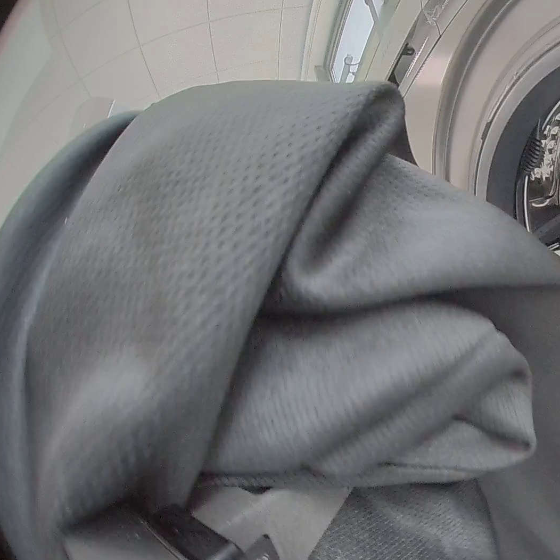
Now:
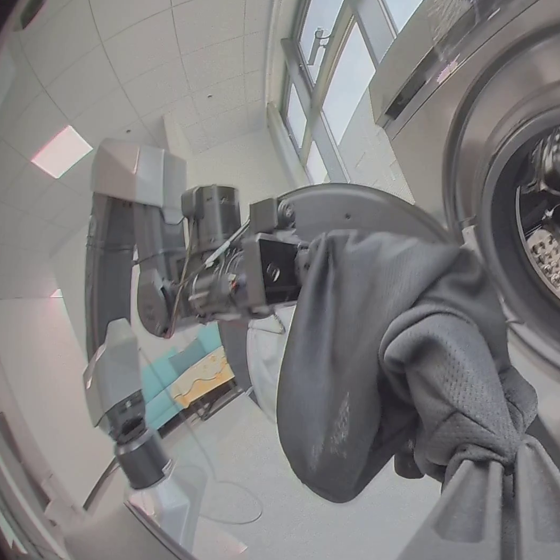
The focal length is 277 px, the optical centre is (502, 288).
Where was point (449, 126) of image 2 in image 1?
[440, 101]
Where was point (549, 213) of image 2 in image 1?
out of view
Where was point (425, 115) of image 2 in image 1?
[416, 95]
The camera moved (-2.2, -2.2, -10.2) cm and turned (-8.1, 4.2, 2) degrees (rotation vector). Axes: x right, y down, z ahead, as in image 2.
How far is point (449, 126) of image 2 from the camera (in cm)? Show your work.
In image 1: (440, 101)
Lens distortion: too large to triangulate
Depth by eye ≈ 32.3 cm
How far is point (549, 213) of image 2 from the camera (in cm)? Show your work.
In image 1: out of view, so can't triangulate
Depth by eye ≈ 65.0 cm
